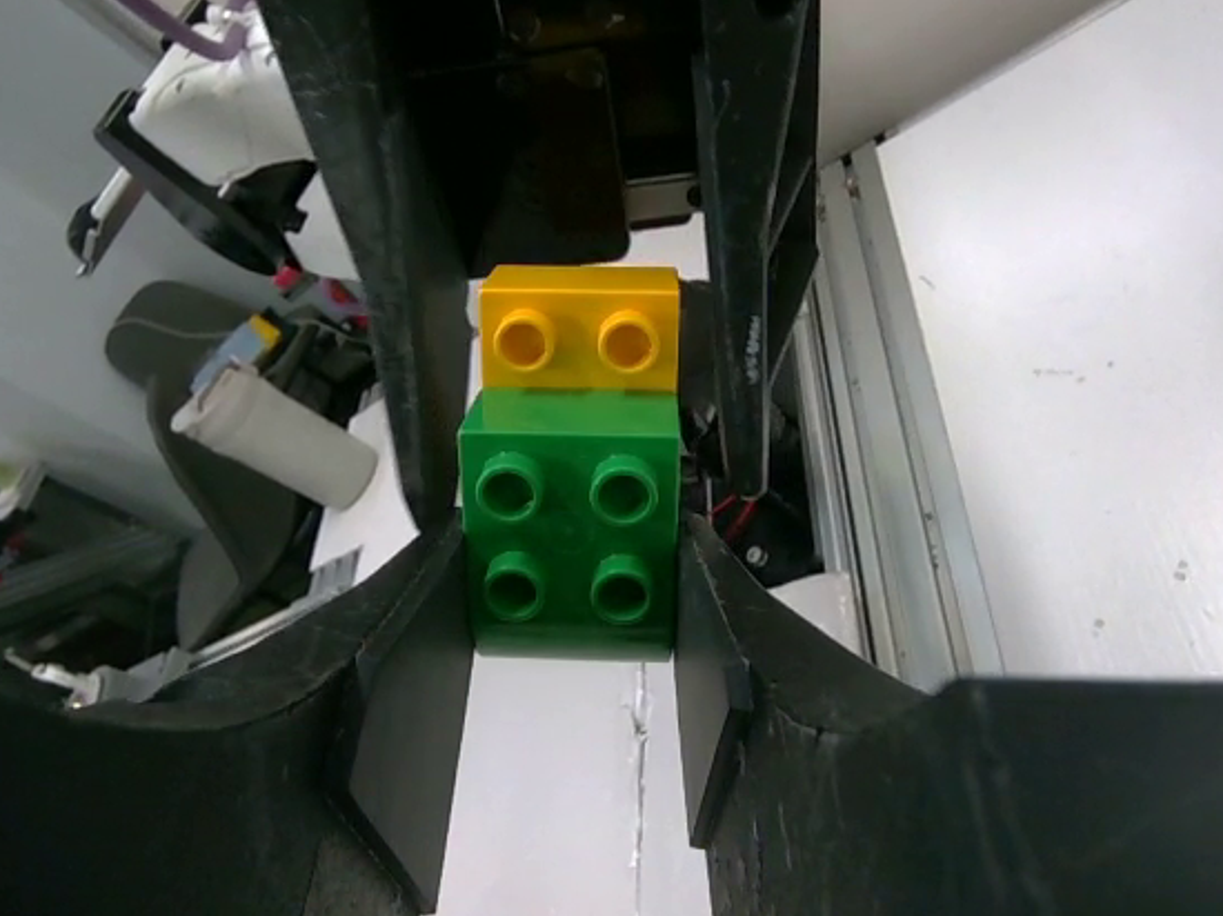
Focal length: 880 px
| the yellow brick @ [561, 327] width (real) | 0.8 inches |
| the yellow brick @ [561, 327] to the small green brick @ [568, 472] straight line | 1.0 inches |
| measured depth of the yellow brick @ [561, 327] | 5.3 inches |
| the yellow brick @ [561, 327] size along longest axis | 1.2 inches |
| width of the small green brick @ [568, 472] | 1.2 inches |
